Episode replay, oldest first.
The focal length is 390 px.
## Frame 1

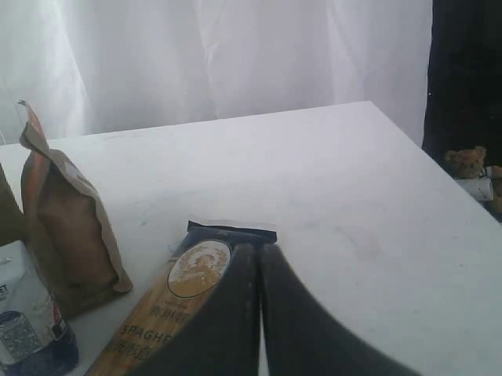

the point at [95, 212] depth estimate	32.3 centimetres
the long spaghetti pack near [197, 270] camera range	34.7 centimetres
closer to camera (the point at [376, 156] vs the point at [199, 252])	the point at [199, 252]
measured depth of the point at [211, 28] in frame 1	72.8 centimetres
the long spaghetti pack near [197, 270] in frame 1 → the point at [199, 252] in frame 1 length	2.4 centimetres
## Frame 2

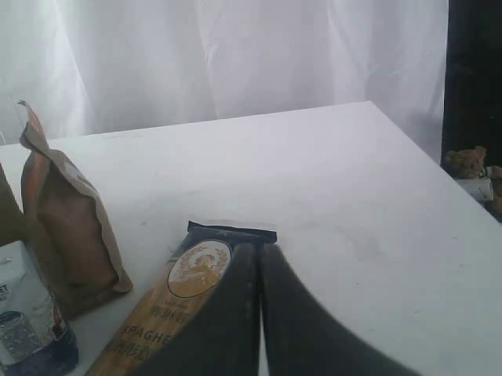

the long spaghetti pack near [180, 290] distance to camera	33.0 centimetres
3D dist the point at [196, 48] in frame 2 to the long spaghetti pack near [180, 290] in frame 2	53.7 centimetres
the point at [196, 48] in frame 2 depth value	74.6 centimetres
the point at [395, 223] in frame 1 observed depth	41.7 centimetres
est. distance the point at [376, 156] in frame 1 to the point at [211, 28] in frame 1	39.4 centimetres
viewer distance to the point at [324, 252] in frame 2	39.0 centimetres
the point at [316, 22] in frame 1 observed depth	72.7 centimetres
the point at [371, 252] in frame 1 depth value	38.2 centimetres
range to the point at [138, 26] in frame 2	71.6 centimetres
